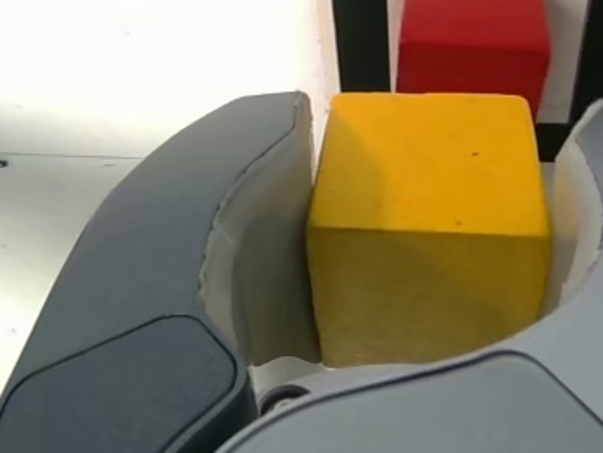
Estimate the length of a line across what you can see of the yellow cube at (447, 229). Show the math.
Physical size ≈ 3.6 cm
Edges: (308, 229), (548, 229)
Size in pixels = 548 − 308 = 240 px
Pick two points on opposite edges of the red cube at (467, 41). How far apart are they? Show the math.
Physical size ≈ 3.9 cm
Edges: (399, 35), (549, 49)
Size in pixels = √((549 − 399)² + (49 − 35)²) = 151 px
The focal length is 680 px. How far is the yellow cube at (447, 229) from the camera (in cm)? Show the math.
Depth = focal length × physical size / size in pixels = 680 × 3.6 / 240 = 10.2 cm
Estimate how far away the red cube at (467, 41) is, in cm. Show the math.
Depth = focal length × physical size / size in pixels = 680 × 3.9 / 151 = 17.6 cm
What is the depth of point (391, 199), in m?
0.108
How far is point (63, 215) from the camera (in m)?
0.314
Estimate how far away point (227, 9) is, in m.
0.228
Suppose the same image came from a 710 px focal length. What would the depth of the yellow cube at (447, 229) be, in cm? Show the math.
Depth = focal length × physical size / size in pixels = 710 × 3.6 / 240 = 10.7 cm
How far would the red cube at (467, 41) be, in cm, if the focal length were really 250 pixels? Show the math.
Depth = focal length × physical size / size in pixels = 250 × 3.9 / 151 = 6.5 cm
